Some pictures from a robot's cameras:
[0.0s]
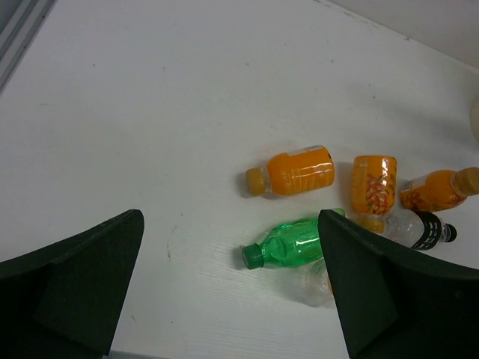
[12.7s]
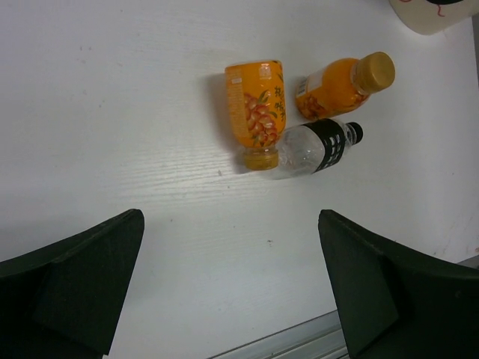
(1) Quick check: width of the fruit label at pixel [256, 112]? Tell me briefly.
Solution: Close to 6.2cm.
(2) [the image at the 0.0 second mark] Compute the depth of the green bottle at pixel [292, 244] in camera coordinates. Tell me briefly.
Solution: Close to 37.8cm.
